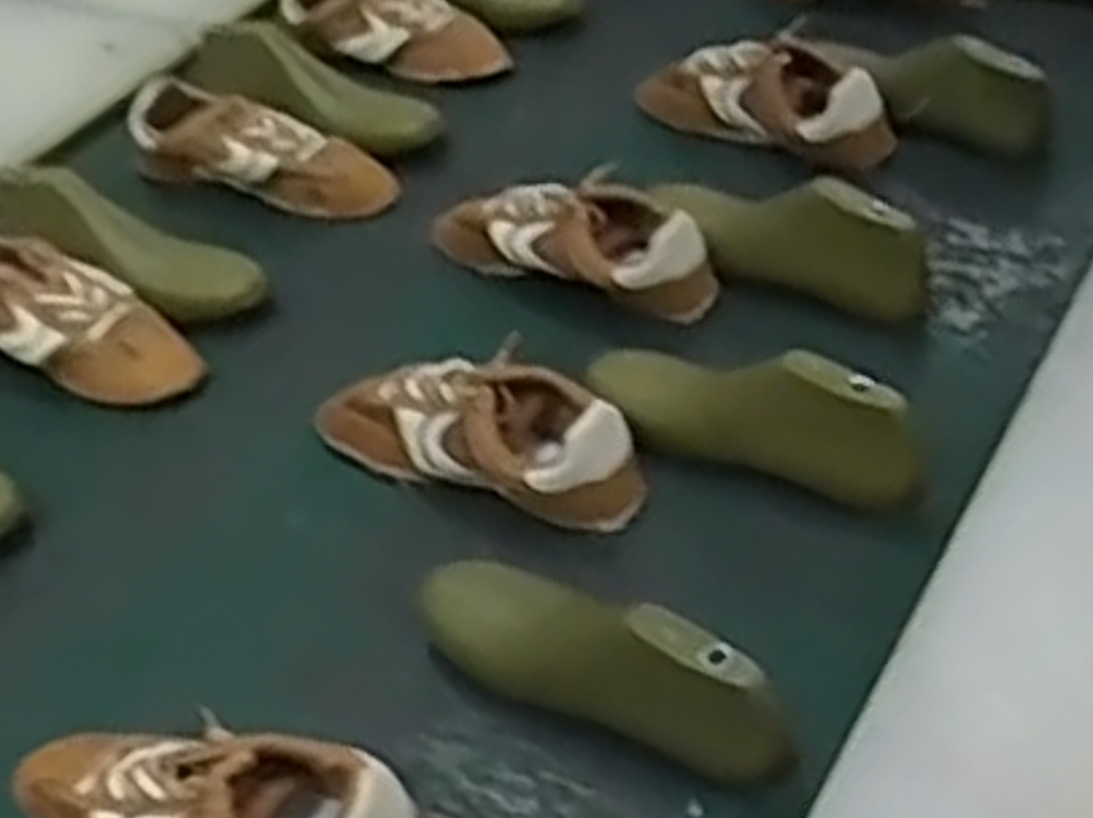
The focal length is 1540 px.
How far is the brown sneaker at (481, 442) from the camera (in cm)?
97.4
